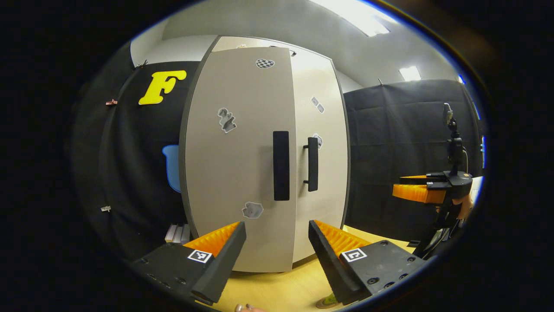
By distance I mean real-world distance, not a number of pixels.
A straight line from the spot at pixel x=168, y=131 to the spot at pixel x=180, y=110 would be 15.0 cm long.
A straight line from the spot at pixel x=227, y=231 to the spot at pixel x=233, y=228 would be 1.0 cm long.
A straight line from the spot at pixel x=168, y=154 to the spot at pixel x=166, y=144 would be 6.2 cm long.
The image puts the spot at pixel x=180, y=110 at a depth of 59.9 cm.
